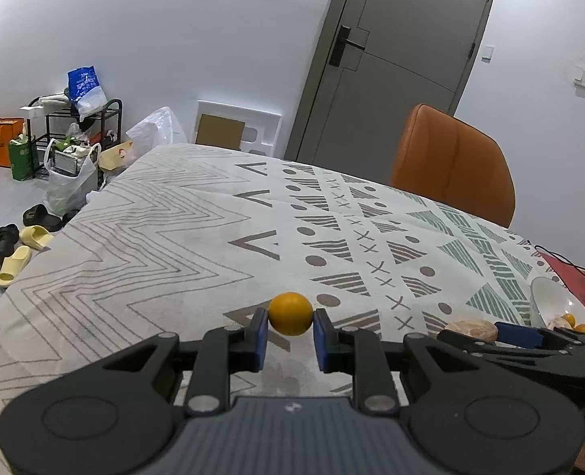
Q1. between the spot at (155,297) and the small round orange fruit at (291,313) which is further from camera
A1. the spot at (155,297)

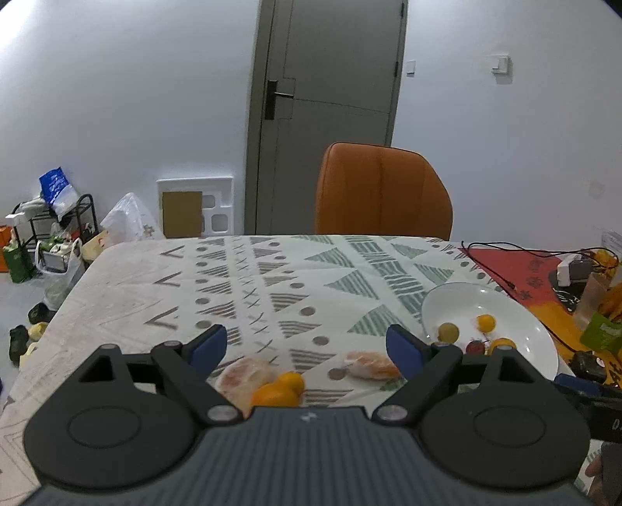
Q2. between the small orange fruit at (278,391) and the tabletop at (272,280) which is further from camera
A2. the tabletop

